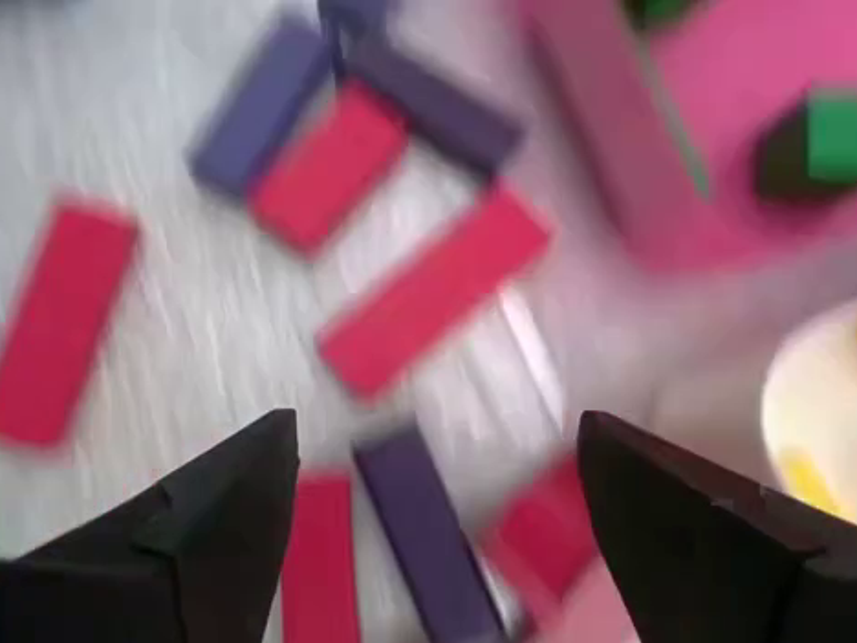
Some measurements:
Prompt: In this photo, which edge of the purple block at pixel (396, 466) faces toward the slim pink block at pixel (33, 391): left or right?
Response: left

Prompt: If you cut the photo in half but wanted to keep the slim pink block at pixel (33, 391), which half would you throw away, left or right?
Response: right

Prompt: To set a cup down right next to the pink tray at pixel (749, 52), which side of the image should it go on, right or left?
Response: right

